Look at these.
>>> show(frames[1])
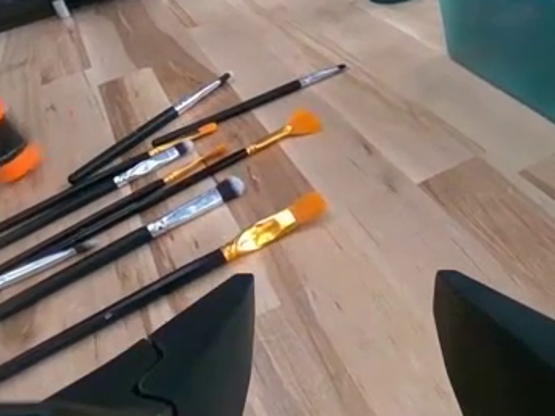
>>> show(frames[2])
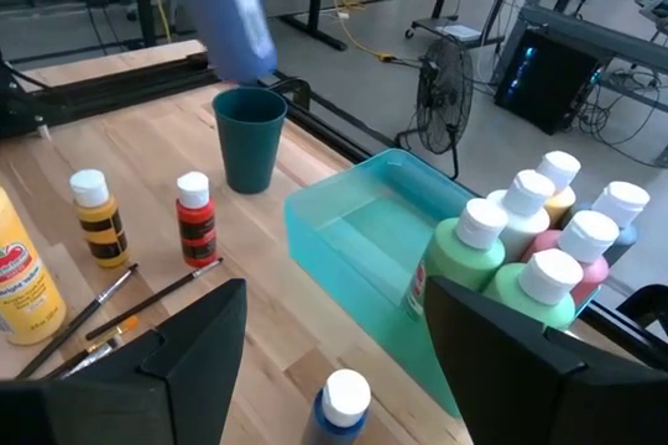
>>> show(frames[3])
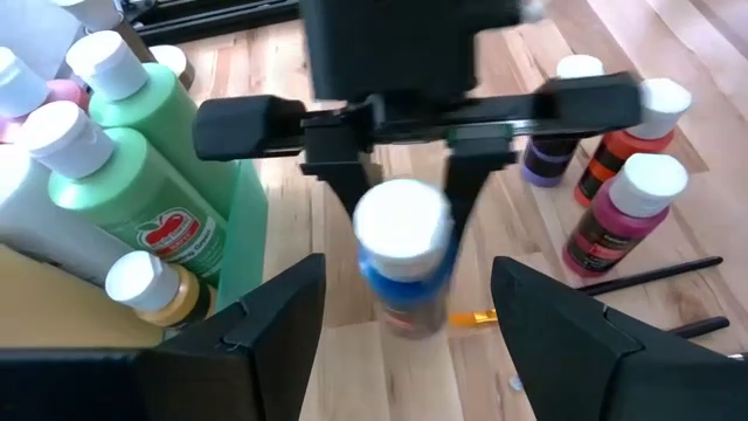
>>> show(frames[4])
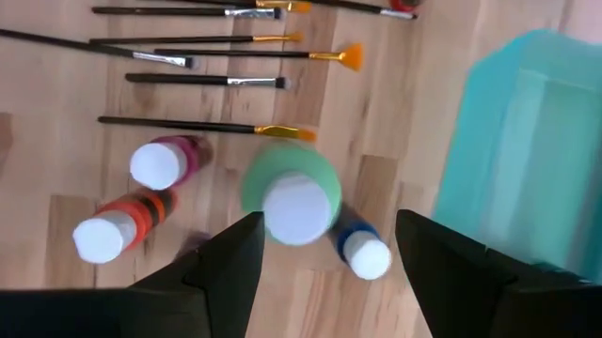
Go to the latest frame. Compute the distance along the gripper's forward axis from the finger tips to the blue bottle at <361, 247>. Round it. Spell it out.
Three inches

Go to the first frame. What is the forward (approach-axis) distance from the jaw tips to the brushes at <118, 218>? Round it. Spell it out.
Six inches

